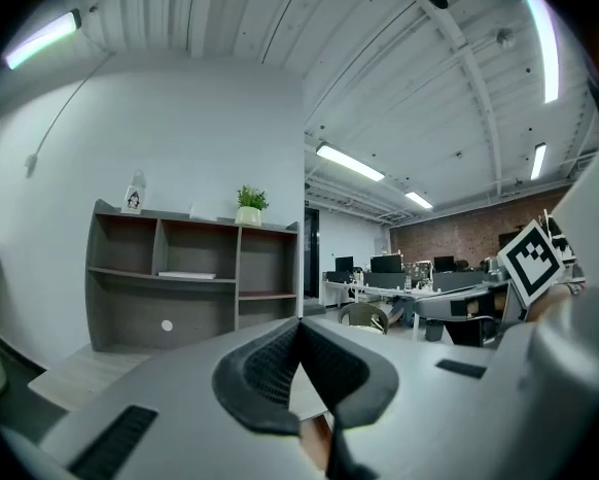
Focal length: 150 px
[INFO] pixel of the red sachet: not in this picture
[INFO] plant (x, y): 252,200
